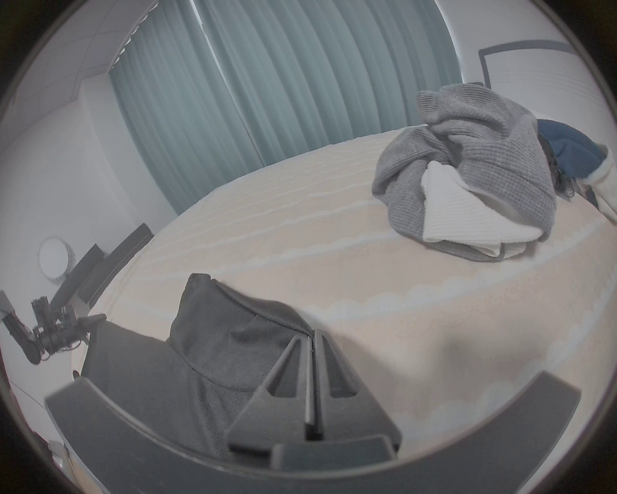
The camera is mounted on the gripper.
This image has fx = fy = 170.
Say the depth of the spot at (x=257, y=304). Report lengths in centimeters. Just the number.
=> 13.1
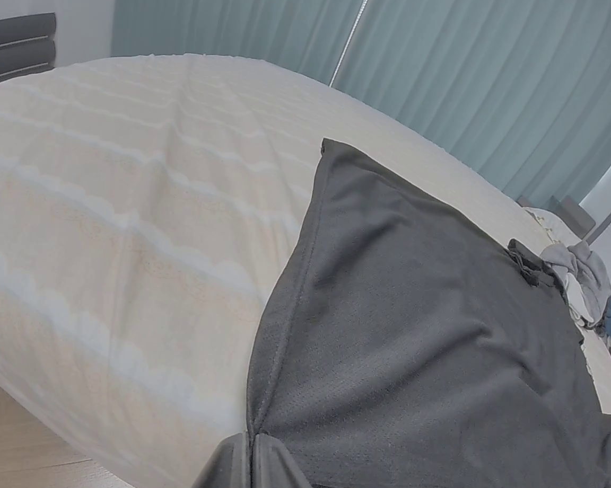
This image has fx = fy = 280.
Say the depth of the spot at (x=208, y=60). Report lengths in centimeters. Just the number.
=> 76.9
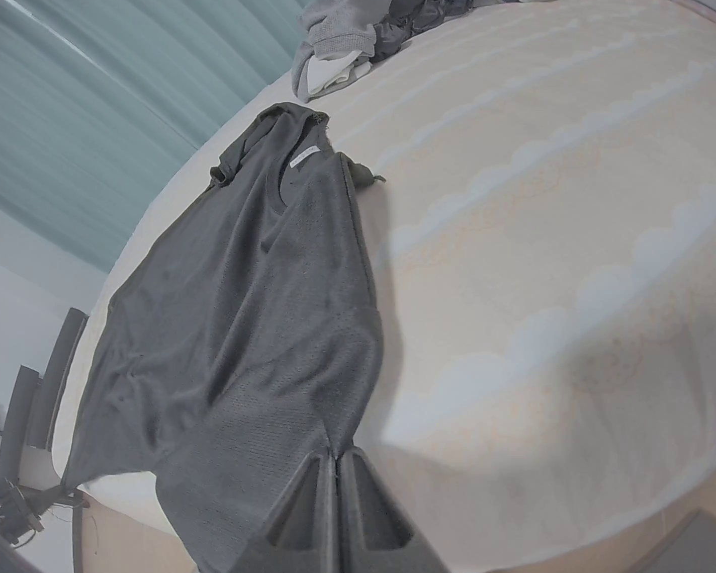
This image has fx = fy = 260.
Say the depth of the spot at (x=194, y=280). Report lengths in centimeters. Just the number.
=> 22.6
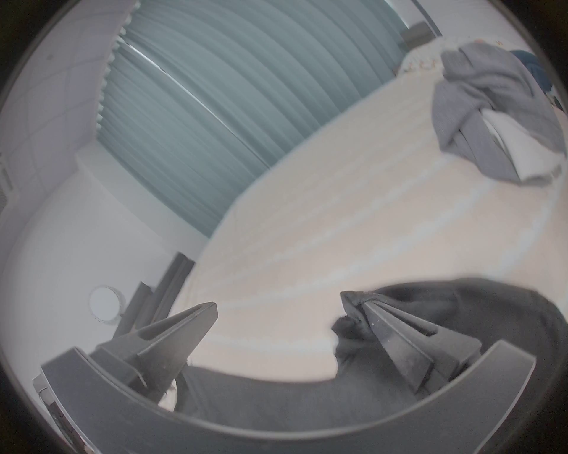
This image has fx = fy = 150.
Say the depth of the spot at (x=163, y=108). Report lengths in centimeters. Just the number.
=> 102.6
